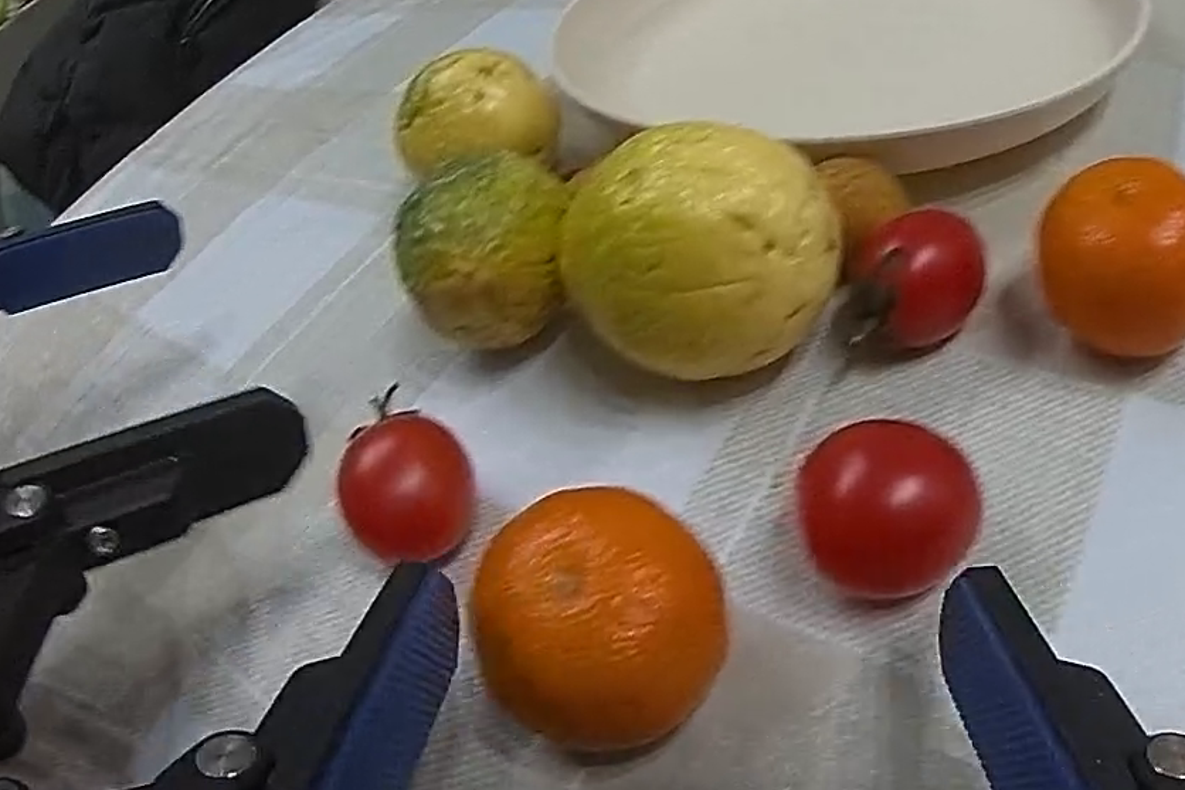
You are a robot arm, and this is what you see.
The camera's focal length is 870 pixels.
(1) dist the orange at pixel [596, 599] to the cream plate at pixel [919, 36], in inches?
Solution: 9.4
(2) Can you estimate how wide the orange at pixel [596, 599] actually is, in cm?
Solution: 3.7
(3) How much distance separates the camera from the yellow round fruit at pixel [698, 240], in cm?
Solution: 15.6
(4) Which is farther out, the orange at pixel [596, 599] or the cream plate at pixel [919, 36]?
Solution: cream plate
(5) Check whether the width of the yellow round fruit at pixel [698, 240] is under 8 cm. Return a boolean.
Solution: True
